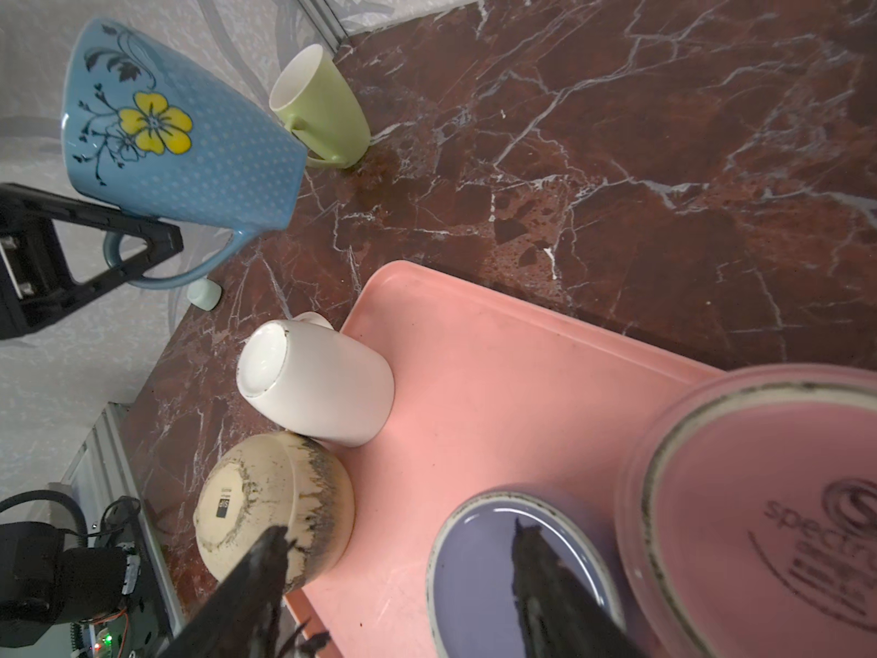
Please report the left/right offset of the pink mug near (793, 512) from the gripper.

right 96 mm

Please report the distance between the fingertips and the yellow flower near (155, 122).

196 mm

How far left or right should I steer the arm to line up with the lavender mug near (474, 563)?

right 31 mm

Where does the pink mug near (793, 512) lie vertically with respect to the gripper's line of approach, according to the wrist camera?

up 11 mm

